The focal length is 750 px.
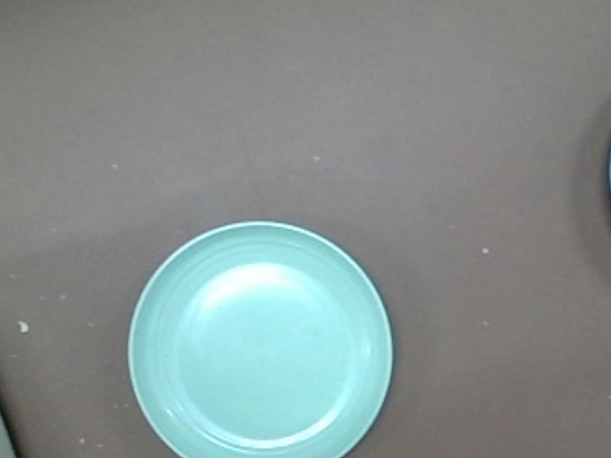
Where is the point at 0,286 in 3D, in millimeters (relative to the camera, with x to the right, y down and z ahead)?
(-238, 46, 593)

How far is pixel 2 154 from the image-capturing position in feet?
1.96

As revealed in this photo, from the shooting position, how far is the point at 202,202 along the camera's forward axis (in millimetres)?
592

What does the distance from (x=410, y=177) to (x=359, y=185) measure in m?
0.04

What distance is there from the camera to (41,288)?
59.2 centimetres

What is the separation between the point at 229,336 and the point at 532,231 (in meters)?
0.25

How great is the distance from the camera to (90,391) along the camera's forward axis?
0.59 m

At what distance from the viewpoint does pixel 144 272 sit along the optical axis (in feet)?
1.94

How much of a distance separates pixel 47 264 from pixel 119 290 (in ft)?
0.20

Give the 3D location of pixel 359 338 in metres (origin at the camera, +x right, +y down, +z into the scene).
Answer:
(0.042, 0.084, 0.571)

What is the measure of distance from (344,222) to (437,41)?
15.4 centimetres

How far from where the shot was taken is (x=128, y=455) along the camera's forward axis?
582mm

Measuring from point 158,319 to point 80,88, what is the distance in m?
0.19

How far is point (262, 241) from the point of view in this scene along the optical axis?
57.4cm

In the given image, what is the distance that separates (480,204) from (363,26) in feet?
0.53

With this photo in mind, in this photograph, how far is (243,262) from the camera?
22.80 inches

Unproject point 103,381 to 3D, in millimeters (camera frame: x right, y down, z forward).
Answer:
(-159, 120, 586)

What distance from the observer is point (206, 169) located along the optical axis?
594 mm
